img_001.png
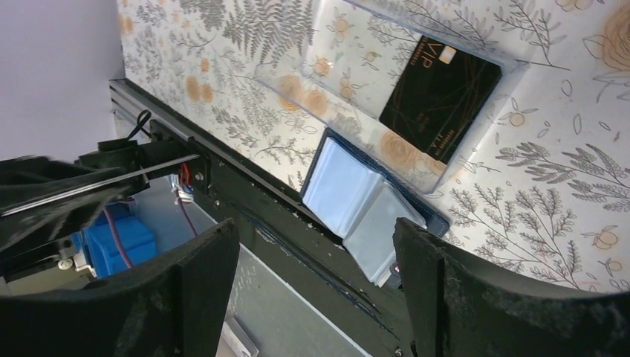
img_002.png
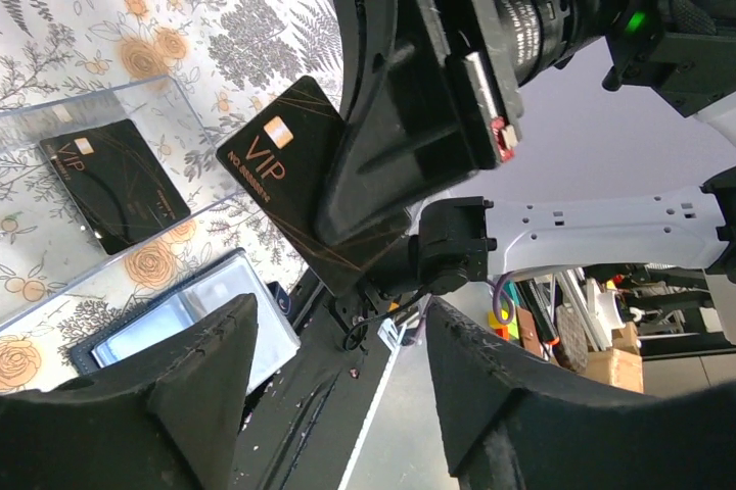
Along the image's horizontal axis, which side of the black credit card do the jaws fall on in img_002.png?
Right
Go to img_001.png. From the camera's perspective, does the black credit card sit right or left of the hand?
Right
